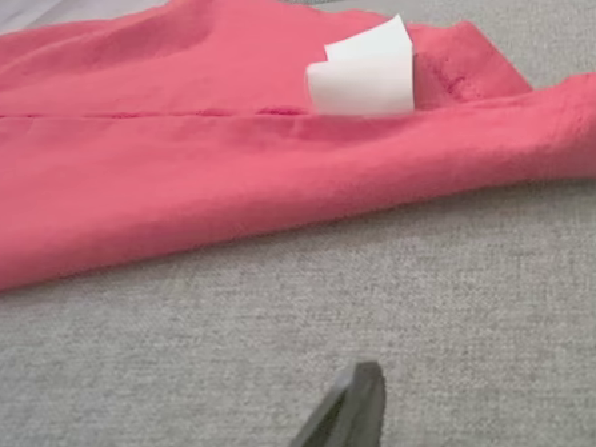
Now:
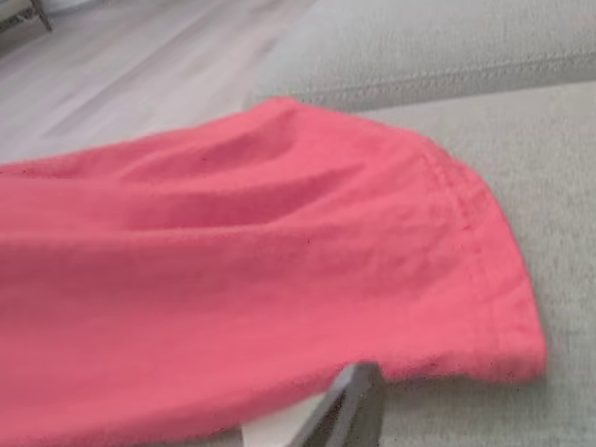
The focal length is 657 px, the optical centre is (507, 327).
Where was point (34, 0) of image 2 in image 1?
out of view
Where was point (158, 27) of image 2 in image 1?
out of view
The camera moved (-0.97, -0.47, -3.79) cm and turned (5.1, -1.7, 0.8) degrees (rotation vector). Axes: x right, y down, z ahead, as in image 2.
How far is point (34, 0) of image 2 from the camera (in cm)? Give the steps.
Same point in image 1: out of view, so can't triangulate
Depth by eye ≈ 248.2 cm
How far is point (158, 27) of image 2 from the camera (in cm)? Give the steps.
Same point in image 1: out of view, so can't triangulate
Depth by eye ≈ 226.1 cm
